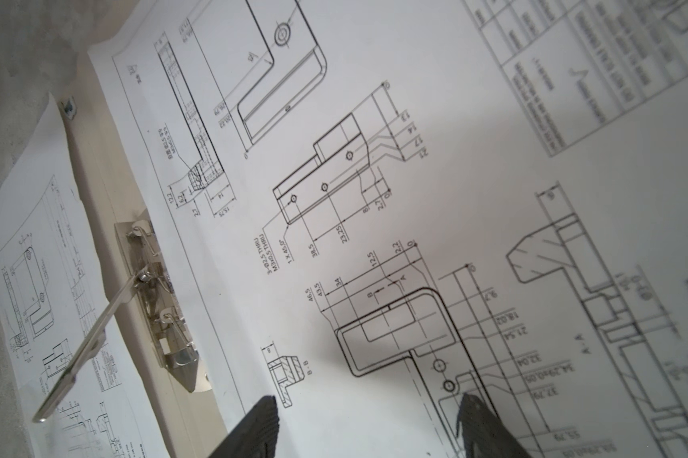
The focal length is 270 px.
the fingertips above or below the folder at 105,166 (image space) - Below.
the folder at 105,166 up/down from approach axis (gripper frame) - 5.6 centimetres up.
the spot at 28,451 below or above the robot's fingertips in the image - Below.
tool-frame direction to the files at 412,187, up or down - Up.
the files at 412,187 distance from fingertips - 7.6 centimetres.
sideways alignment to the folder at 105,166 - 17.3 centimetres left.
